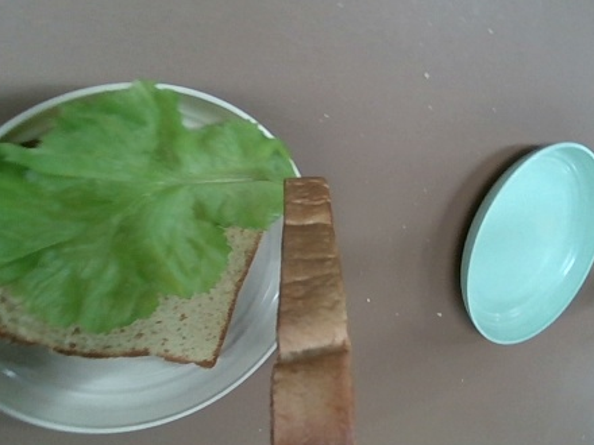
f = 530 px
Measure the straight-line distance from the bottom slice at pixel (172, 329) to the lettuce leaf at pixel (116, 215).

around 8.2 cm

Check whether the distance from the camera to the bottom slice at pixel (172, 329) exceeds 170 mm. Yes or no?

yes

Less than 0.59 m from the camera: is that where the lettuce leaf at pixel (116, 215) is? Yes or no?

yes

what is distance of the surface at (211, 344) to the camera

around 32.9 cm

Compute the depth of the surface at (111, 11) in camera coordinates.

around 27.5 cm

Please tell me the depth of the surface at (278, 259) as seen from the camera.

around 34.8 cm

